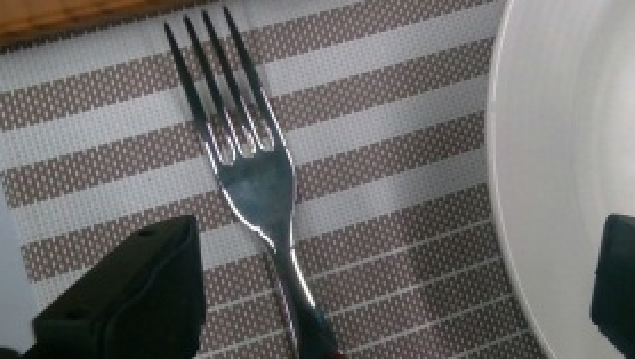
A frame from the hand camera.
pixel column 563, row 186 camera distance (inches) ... 5.1
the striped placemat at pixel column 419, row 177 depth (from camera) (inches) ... 6.3
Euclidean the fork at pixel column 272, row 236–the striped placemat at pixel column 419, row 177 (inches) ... 2.0
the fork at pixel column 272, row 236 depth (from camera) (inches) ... 6.0
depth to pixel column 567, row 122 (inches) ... 5.3
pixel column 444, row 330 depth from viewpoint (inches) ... 6.1
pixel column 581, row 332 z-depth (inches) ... 4.9
